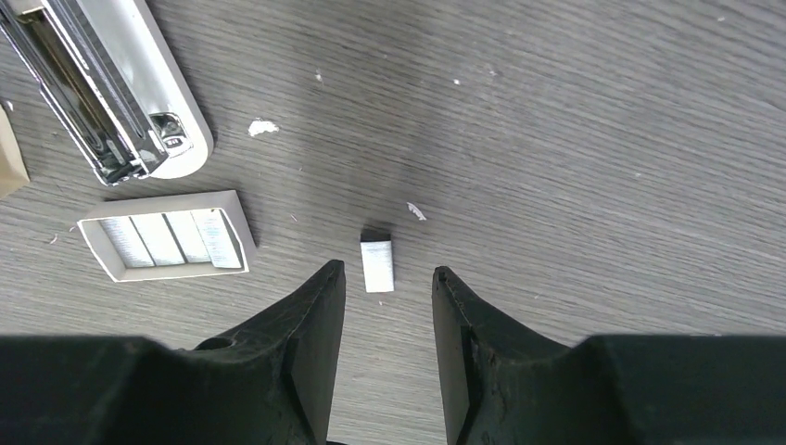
**Question:** Which direction, left or right, aligns the end effector with the small white box at (220, 231)?
**Answer:** left

**Question:** Am I to the right of the stapler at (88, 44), meaning I should slide left?
**Answer:** yes

**Question:** Looking down the gripper's axis, how far ahead of the tips is the small white box at (220, 231)?
**Answer:** 9 mm

